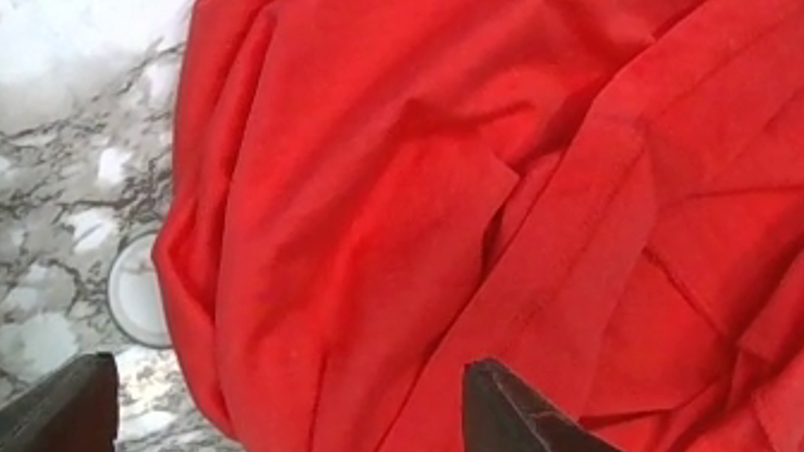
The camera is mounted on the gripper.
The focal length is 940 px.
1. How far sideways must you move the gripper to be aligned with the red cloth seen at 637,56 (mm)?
113 mm to the right
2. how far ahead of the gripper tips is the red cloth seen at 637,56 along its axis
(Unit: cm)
17.8 cm
